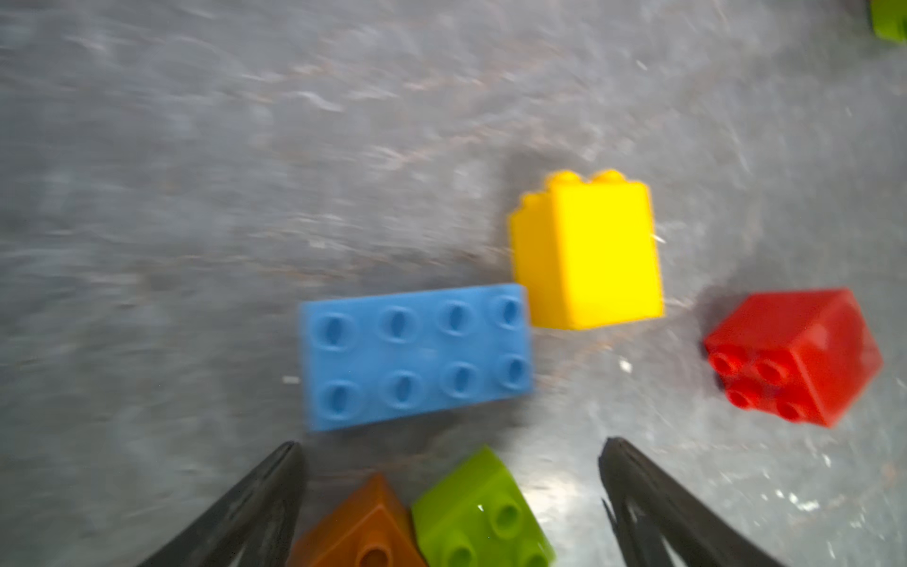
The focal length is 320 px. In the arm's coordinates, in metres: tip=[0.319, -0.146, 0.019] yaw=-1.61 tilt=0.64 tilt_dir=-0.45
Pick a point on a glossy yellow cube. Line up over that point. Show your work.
Glossy yellow cube: at (586, 255)
Spot straight below the gripper: (440, 449)
Gap right in the image ≈ 0.034 m
Gap up in the image ≈ 0.057 m
Image right, in the arm's axes = (cos(yaw), sin(yaw)) = (cos(-1.61), sin(-1.61)) = (-0.039, -0.999)
Image up, in the arm's axes = (-sin(yaw), cos(yaw)) = (0.999, -0.039)
Move = gap right × image right + gap up × image up = 0.034 × (-0.039, -0.999) + 0.057 × (0.999, -0.039) = (0.056, -0.036) m
Goal = tip + move = (0.319, -0.146) + (0.056, -0.036) = (0.375, -0.182) m
Length of the move = √(0.056² + (-0.036)²) = 0.067 m
Already lined up (within 0.02 m)? 0.067 ≥ 0.02, so no
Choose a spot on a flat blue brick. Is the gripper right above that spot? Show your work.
Flat blue brick: at (417, 356)
Spot straight below the gripper: (440, 449)
Gap right in the image ≈ -0.012 m
Gap up in the image ≈ 0.032 m
Image right, in the arm's axes = (cos(yaw), sin(yaw)) = (cos(-1.61), sin(-1.61)) = (-0.039, -0.999)
Image up, in the arm's axes = (-sin(yaw), cos(yaw)) = (0.999, -0.039)
Move = gap right × image right + gap up × image up = -0.012 × (-0.039, -0.999) + 0.032 × (0.999, -0.039) = (0.032, 0.011) m
Goal = tip + move = (0.319, -0.146) + (0.032, 0.011) = (0.351, -0.135) m
Length of the move = √(0.032² + 0.011²) = 0.034 m
Lined up (within 0.02 m)? 0.034 ≥ 0.02, so no
